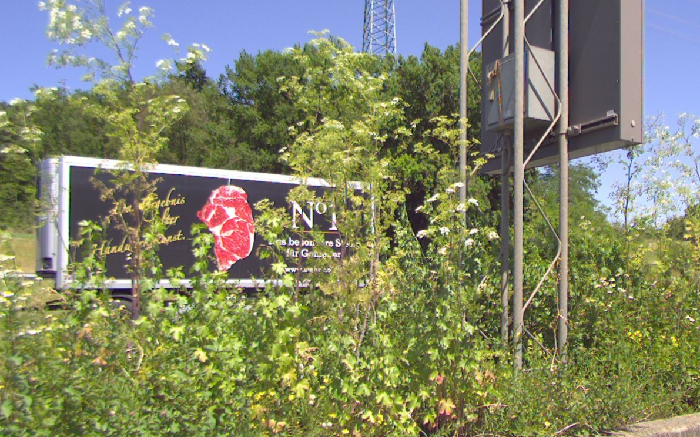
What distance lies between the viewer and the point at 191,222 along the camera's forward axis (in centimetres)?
233

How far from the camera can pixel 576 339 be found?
3.63 meters

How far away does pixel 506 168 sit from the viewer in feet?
10.4

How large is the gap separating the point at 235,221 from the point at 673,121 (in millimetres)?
3205

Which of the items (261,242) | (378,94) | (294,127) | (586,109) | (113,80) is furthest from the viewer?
(586,109)

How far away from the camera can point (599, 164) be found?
10.7 ft

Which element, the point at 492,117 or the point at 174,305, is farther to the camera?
the point at 492,117

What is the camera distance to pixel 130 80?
2328mm

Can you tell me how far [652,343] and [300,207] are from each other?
211cm

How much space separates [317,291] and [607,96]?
1.97 metres

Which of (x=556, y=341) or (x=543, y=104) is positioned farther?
(x=556, y=341)

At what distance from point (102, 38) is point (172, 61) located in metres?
0.25

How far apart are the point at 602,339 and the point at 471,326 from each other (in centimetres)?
84

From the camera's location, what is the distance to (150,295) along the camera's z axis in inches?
87.4

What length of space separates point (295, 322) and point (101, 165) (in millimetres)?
1082

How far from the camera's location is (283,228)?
7.11 ft

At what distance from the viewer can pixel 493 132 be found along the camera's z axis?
3.74m

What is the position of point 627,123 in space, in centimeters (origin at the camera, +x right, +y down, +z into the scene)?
(150, -50, 304)

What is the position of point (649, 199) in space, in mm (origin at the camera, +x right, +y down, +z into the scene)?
(1885, -113, 3497)

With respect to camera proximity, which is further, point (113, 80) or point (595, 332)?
point (595, 332)

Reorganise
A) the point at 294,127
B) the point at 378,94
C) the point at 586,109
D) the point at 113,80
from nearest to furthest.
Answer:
the point at 113,80
the point at 294,127
the point at 378,94
the point at 586,109

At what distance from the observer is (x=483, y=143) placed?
3938 millimetres

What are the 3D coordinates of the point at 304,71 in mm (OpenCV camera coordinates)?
(-188, -597, 2539)
